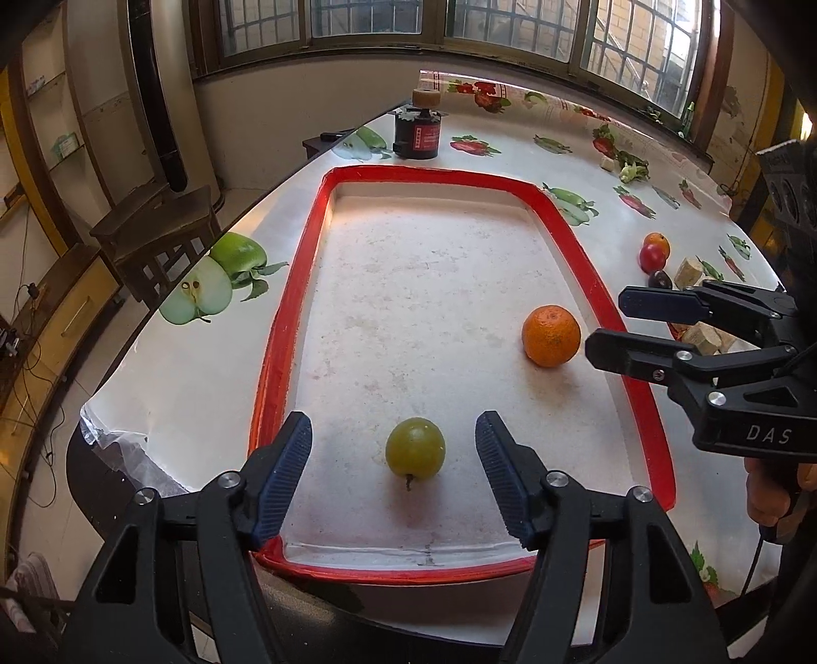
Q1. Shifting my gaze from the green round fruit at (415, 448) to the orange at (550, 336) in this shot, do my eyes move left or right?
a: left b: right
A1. b

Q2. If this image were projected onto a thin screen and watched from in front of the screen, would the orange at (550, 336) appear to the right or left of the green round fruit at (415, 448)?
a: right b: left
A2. a

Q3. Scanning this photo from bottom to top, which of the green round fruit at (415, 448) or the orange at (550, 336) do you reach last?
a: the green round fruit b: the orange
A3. b

